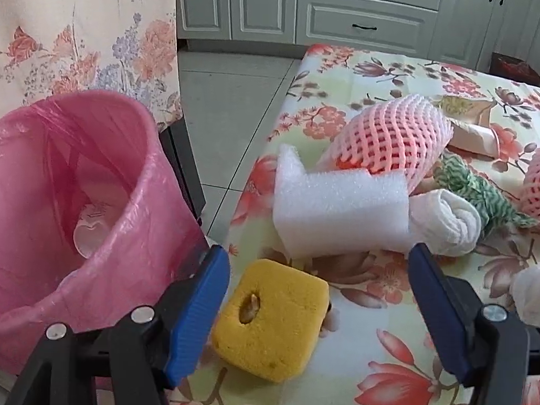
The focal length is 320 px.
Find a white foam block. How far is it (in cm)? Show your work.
Position in the image: (342, 211)
Edge pixels: (274, 201), (408, 201)
Size in pixels = 408 - 274 = 134 px
Real size ≈ 8.2 cm
Depth = focal length × real size / size in pixels = 320 × 8.2 / 134 = 19.6 cm
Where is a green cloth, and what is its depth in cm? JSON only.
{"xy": [453, 176], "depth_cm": 26.4}
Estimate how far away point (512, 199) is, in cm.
27.8
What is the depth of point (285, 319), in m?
0.16
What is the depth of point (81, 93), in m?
0.24
